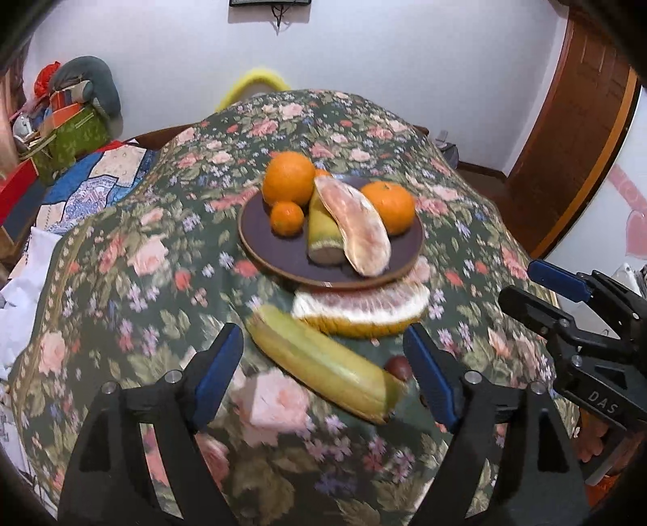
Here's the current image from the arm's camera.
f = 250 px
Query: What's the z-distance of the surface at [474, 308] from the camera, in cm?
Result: about 20.6 centimeters
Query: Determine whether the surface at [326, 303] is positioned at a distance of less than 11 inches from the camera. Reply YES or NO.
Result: YES
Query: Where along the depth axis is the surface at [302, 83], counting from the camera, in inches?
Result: about 43.4 inches
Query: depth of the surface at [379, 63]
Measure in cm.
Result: about 104.2 centimeters
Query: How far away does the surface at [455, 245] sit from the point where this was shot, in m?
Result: about 0.263 meters
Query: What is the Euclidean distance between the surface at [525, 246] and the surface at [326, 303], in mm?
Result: about 1735 millimeters
